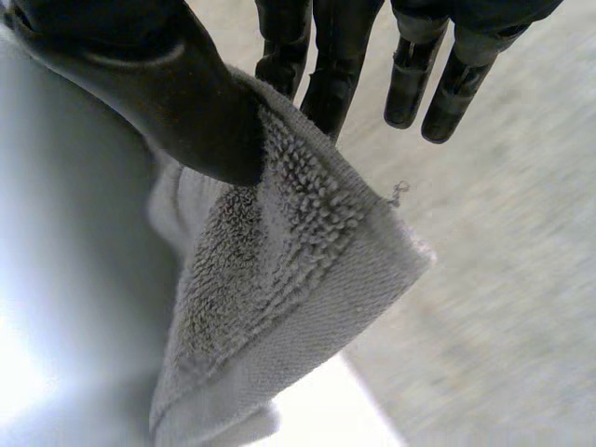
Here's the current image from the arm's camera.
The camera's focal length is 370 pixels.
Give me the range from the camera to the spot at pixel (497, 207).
53.9 cm
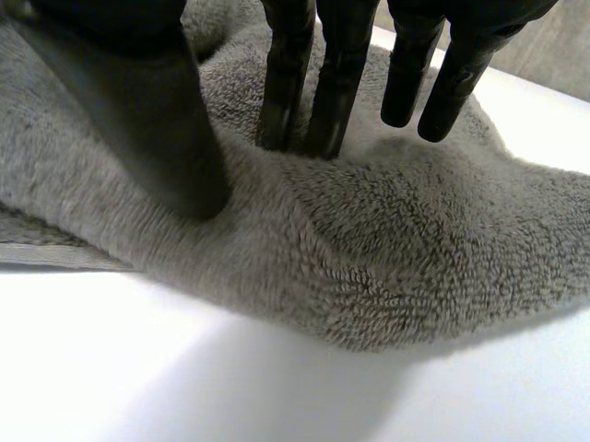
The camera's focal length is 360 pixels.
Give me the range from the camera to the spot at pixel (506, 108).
47.3 cm
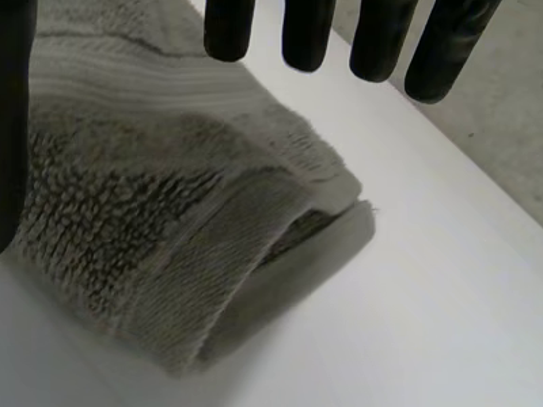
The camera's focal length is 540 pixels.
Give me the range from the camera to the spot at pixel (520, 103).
57.5 cm
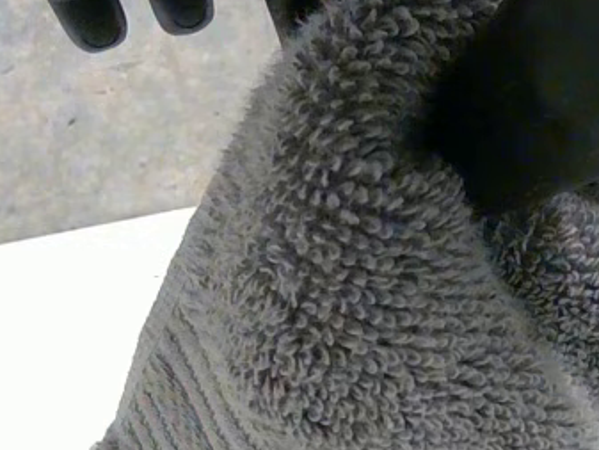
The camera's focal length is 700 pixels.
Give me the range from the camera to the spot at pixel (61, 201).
68.1 cm
